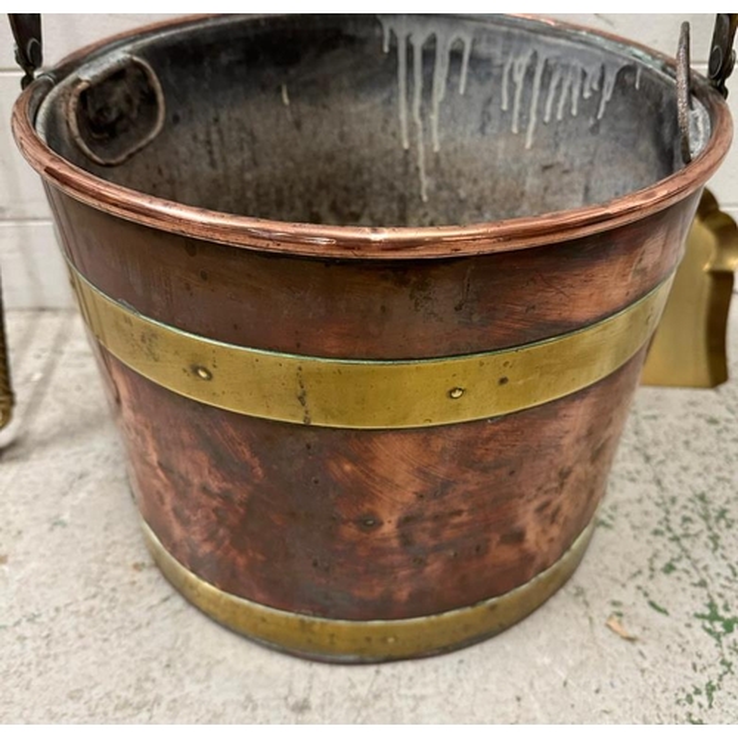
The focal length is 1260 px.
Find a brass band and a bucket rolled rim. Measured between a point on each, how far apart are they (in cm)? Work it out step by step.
Brass band: pixel (366, 378), depth ≈ 61.4 cm
Bucket rolled rim: pixel (366, 233), depth ≈ 56.0 cm
Gap in the image plane ≈ 6.5 cm
Depth gap = 61.4 - 56.0 = 5.4 cm
Straight-line distance = sqrt(gap in the image plane^2 + depth gap^2) = sqrt(6.5^2 + 5.4^2) = 8.5 cm
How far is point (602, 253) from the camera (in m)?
0.609
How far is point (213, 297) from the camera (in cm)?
60.5
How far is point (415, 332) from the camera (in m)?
0.600
